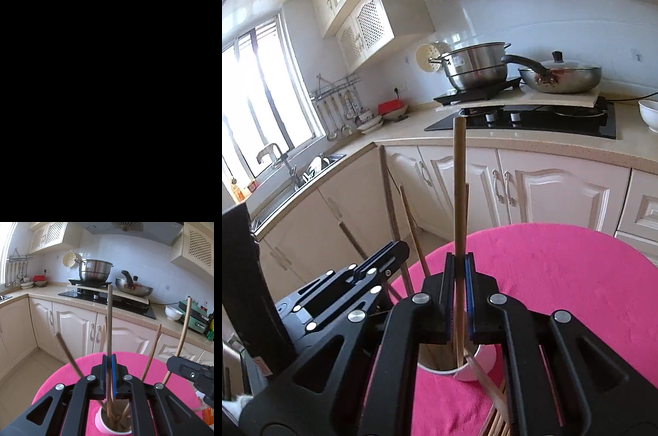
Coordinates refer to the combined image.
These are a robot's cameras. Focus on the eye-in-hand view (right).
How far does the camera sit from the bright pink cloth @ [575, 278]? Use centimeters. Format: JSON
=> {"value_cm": 26.2}
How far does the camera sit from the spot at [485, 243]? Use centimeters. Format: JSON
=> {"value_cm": 39.0}
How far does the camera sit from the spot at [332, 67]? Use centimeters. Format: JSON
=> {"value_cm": 115.1}
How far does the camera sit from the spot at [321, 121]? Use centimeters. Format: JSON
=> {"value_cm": 128.3}
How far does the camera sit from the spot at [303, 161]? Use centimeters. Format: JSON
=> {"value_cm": 127.5}
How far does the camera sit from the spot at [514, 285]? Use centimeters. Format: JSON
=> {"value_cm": 30.2}
